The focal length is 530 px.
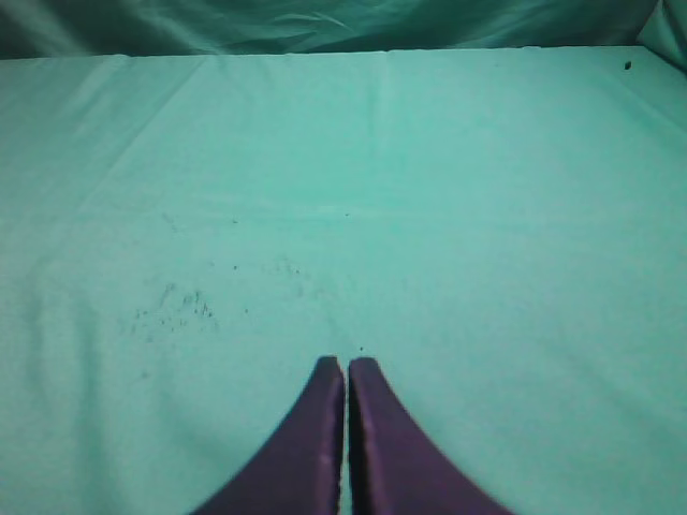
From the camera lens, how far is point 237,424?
10.12 inches

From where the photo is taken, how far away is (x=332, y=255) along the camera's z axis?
1.152 feet

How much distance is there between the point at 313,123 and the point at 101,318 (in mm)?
270

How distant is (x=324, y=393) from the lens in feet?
0.313

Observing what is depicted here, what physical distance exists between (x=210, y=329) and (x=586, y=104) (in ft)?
1.312

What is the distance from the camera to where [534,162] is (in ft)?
1.396

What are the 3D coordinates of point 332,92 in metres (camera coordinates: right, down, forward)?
(-0.015, -0.155, 0.561)

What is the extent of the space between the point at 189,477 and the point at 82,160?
349 millimetres

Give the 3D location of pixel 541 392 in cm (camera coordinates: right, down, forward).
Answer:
(9.6, 7.5, 26.0)

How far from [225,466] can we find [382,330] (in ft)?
0.351

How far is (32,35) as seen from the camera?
732mm

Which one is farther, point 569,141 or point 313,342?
point 569,141

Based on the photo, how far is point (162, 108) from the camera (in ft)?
1.842

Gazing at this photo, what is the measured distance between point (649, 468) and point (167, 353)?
0.242 meters

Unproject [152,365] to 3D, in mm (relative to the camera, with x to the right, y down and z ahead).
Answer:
(-105, 69, 290)

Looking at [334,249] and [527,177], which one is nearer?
[334,249]

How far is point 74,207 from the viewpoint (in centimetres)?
42.3

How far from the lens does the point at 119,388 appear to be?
27.9 cm

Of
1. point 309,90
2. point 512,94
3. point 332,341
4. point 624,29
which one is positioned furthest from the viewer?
point 624,29

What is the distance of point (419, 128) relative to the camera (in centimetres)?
48.5

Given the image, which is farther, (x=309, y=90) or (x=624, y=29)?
(x=624, y=29)

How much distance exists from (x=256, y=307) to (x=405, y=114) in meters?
0.273

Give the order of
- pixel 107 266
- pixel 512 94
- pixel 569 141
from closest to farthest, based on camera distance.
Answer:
pixel 107 266, pixel 569 141, pixel 512 94
